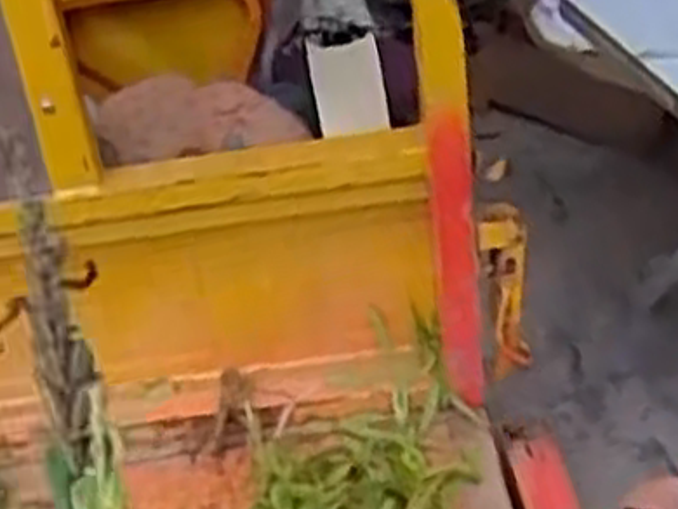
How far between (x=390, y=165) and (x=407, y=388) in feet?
0.718

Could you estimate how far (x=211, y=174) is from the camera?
35.24 inches

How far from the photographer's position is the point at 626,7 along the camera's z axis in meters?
1.582

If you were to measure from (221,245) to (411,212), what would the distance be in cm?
14.9

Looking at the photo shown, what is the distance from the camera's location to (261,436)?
103.0 centimetres

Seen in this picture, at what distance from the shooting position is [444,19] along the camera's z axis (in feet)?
2.756

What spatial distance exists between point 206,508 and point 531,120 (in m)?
1.444

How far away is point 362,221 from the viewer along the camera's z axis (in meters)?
0.953

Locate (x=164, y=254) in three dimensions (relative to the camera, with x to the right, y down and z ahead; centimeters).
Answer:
(-13.6, 0.0, 95.0)

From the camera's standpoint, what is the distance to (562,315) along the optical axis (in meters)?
2.044

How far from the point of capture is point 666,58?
4.844ft

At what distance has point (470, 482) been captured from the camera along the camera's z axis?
3.164 ft

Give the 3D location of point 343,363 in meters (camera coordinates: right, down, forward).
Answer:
(0.003, 0.093, 1.045)

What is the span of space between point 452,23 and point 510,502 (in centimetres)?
36.7

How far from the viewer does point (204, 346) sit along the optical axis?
3.367 feet

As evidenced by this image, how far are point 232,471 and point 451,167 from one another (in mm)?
319

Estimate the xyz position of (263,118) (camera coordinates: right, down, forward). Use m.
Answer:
(-0.072, -0.129, 1.167)

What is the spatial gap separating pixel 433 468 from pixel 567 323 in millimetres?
1113
